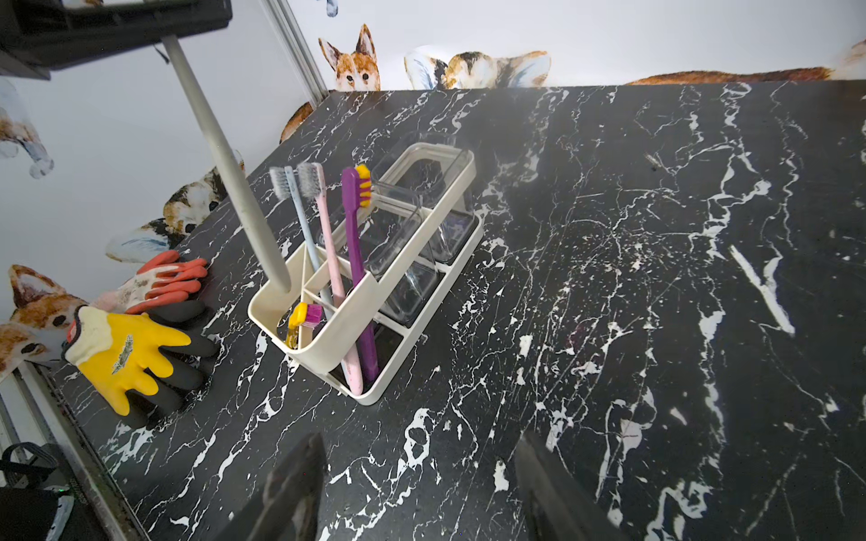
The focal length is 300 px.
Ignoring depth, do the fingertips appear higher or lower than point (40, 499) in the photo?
higher
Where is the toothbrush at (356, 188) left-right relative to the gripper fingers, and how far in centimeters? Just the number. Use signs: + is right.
-4.1
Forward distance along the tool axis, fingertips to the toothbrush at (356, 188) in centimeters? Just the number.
12.6
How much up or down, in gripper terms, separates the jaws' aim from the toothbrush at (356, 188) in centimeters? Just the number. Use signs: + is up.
4.8
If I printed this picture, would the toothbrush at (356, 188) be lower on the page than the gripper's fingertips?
no
